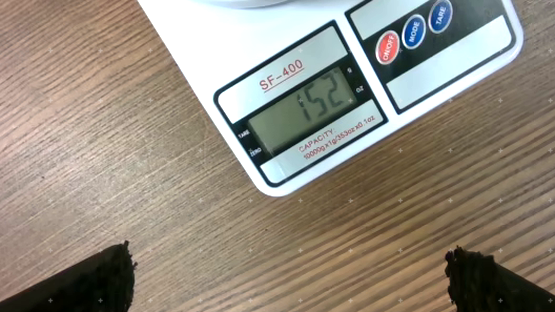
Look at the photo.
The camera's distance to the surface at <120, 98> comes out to 18.8 cm.
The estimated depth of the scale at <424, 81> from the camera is 16.0 cm.
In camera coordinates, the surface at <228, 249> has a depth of 19.6 cm.
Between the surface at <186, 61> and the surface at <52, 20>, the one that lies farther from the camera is the surface at <52, 20>.
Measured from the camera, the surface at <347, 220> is 19.0 cm away.
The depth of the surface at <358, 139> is 16.7 cm.
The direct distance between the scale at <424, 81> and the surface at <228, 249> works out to 13.7 cm.
